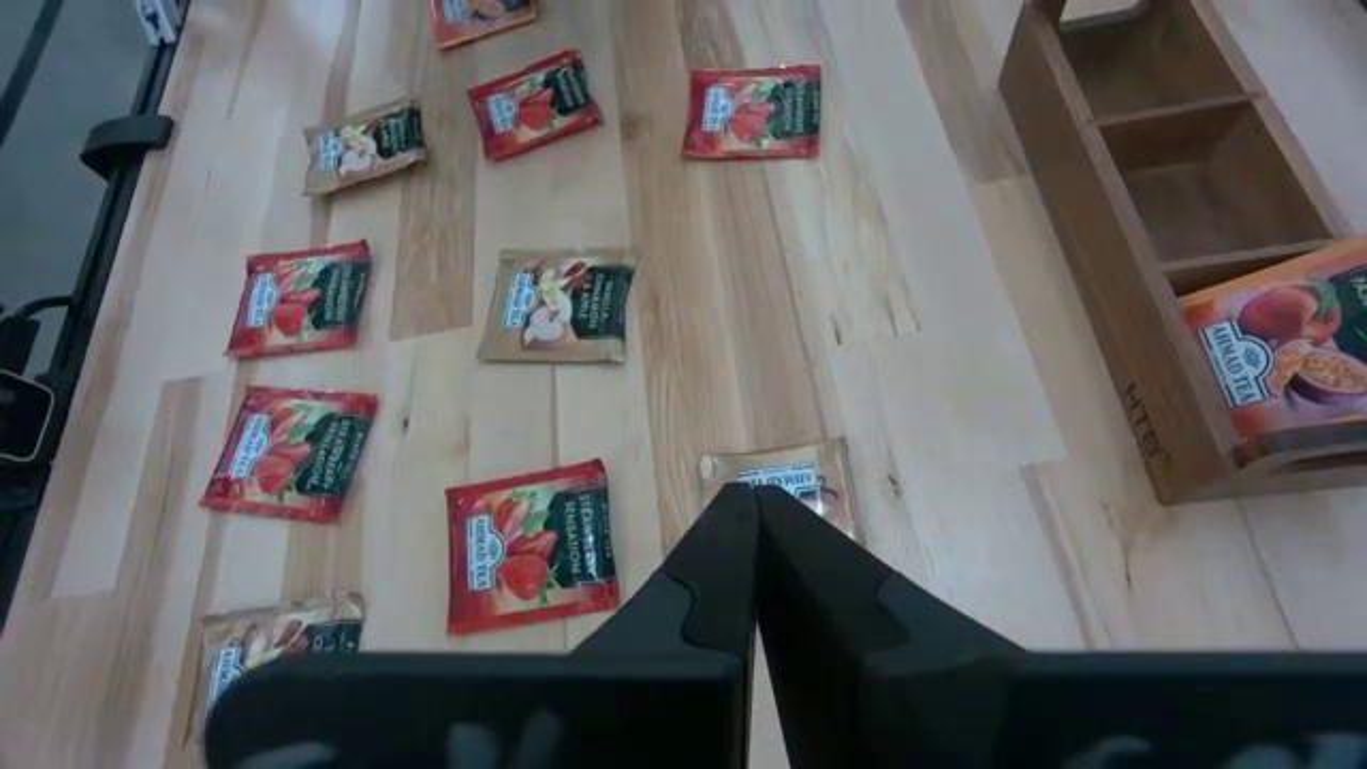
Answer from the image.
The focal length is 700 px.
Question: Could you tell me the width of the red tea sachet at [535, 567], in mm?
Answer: ~71 mm

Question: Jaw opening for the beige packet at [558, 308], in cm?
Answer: ~7.1 cm

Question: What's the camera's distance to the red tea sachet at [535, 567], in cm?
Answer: ~29.7 cm

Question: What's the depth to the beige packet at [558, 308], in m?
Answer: ~0.350 m

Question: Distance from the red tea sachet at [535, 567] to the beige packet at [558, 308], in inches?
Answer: ~5.0 in

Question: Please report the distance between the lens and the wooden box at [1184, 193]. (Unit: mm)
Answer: ~323 mm

